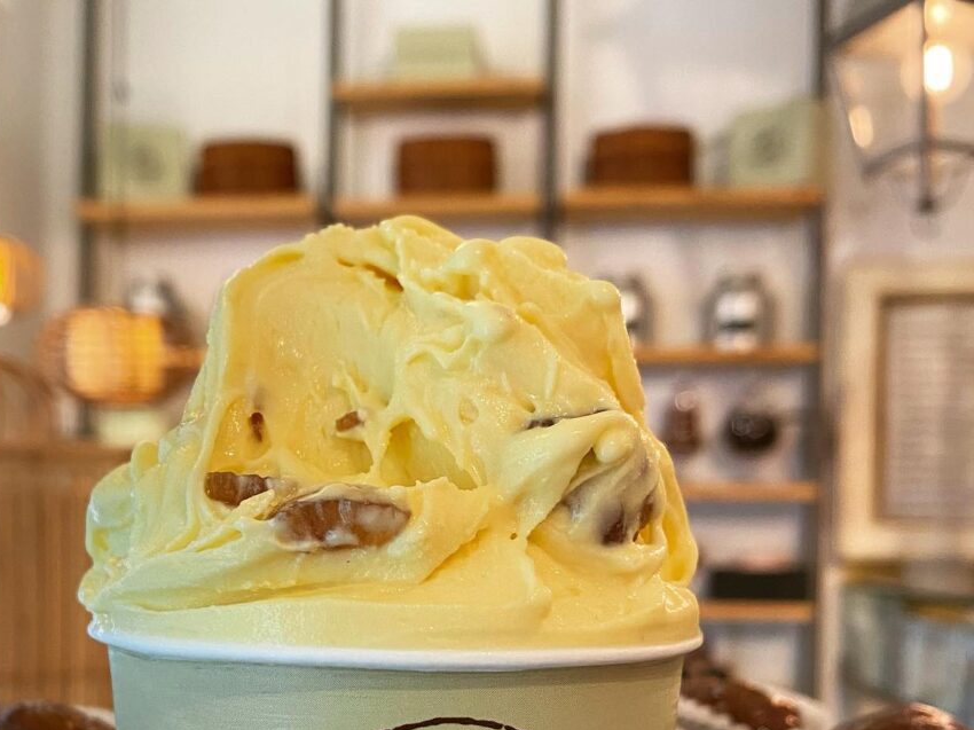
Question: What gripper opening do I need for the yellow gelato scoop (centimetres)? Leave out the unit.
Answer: 8.6

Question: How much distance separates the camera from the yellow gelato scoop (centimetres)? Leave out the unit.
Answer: 30.3

